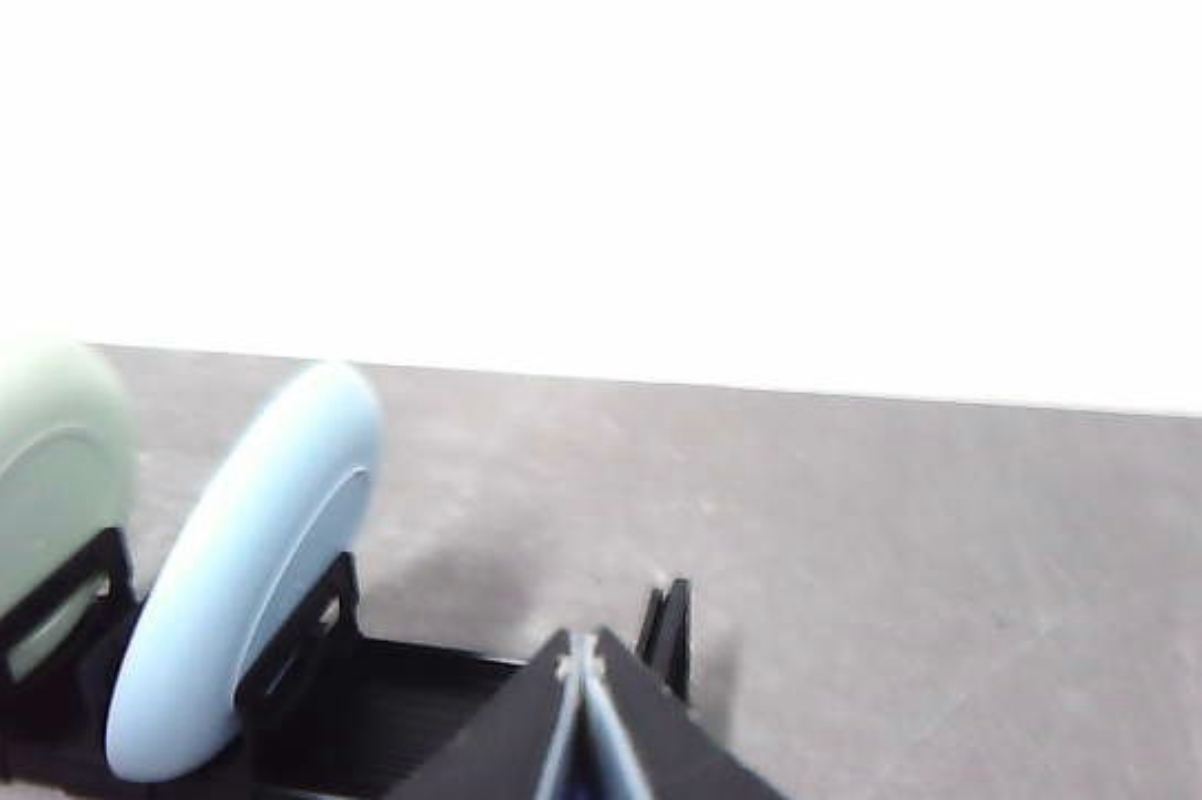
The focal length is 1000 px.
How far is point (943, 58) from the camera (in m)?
0.695
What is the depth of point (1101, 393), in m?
0.777
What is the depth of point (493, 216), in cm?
81.7
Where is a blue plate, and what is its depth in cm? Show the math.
Position in the image: (245, 575)
Opposite edges: (117, 776), (364, 379)
Apparent size = sqrt((364 - 117)^2 + (776 - 379)^2) = 468 px
Actual size: about 18.5 cm
Distance from the camera = focal length * actual size / apparent size = 1000 * 18.5 / 468 = 39.5 cm
